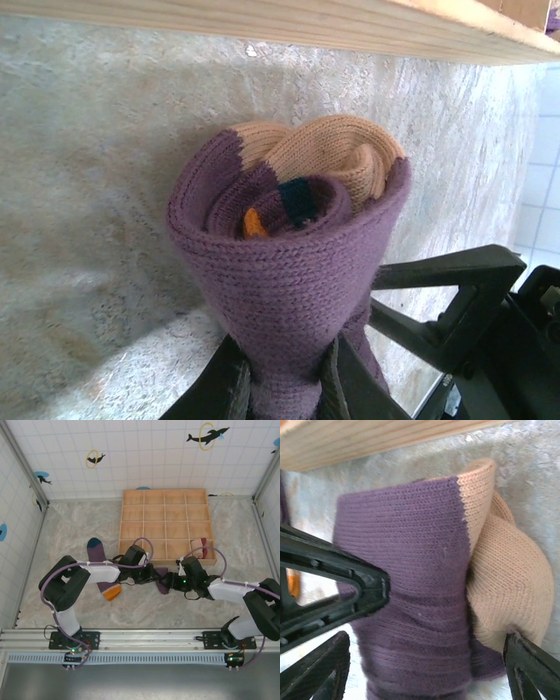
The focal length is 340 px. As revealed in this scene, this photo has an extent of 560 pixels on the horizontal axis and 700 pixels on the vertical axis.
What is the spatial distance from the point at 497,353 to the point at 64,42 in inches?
7.53

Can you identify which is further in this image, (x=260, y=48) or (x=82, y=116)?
(x=260, y=48)

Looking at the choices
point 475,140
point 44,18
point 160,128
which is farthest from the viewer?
point 475,140

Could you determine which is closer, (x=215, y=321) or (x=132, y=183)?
(x=132, y=183)

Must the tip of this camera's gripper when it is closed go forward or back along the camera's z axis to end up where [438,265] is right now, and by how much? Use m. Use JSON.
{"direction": "forward", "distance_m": 0.049}

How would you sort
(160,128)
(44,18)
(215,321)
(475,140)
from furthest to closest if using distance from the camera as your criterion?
(475,140)
(215,321)
(160,128)
(44,18)

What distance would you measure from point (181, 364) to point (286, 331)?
0.184 ft

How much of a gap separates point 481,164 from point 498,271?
0.186m

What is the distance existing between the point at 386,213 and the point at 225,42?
6.3cm

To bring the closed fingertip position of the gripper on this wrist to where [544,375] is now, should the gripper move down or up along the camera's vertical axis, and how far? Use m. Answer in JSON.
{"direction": "down", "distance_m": 0.030}

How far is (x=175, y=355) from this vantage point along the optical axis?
0.338 feet

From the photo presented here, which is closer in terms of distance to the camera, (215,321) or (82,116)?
(82,116)

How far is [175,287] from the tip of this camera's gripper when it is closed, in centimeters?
3.3

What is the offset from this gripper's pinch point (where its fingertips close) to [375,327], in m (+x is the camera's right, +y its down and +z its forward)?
(0.044, 0.021, 0.064)

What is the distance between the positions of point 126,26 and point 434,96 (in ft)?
0.584

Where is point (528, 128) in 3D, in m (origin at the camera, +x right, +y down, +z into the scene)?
(0.301, -0.100, 0.408)

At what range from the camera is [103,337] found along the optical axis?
0.282 feet

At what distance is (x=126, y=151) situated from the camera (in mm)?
81

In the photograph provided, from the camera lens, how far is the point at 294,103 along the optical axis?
118 millimetres

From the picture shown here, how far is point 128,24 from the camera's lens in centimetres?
7.3

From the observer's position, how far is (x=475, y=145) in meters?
0.270

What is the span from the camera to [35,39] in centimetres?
6.5

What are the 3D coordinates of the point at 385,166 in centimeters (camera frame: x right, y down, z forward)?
(3.0, -1.3, 9.7)

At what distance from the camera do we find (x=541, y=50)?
155mm

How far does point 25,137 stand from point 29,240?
2.1 centimetres

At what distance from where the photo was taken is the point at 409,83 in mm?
173

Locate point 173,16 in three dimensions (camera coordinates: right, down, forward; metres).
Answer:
(-0.021, -0.038, 0.067)
